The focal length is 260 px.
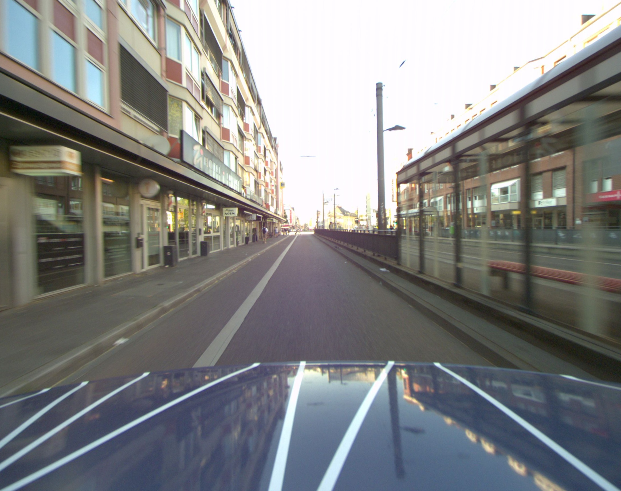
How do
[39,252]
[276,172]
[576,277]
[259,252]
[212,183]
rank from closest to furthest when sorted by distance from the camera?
[39,252] < [576,277] < [212,183] < [259,252] < [276,172]

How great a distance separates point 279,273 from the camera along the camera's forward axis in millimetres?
9434

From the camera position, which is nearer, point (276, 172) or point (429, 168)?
point (429, 168)

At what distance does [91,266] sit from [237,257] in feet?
25.6

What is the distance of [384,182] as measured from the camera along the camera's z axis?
917 centimetres

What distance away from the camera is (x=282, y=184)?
52.4 meters

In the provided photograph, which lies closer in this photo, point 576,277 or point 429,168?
point 429,168

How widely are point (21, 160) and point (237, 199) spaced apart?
11.6 metres

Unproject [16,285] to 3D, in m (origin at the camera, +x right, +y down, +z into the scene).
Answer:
(-5.26, 0.71, 4.56)

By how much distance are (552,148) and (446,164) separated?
5.60 feet

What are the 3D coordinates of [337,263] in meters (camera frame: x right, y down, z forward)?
(1.13, 0.76, 11.21)

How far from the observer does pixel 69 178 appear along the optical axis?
14.8 feet

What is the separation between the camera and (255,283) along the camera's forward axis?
26.4ft

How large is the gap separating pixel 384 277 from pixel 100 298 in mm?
6976

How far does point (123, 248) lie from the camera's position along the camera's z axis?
766cm

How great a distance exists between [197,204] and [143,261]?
16.0 feet

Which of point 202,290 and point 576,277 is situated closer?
point 202,290

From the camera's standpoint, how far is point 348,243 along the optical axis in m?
15.1

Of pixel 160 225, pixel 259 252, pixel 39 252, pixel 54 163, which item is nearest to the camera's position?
pixel 54 163

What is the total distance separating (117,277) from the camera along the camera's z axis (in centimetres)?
777

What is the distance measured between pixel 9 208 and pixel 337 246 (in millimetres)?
15362

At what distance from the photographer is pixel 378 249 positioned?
9012 millimetres

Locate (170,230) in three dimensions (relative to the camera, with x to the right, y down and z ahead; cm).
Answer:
(-564, -60, 1028)
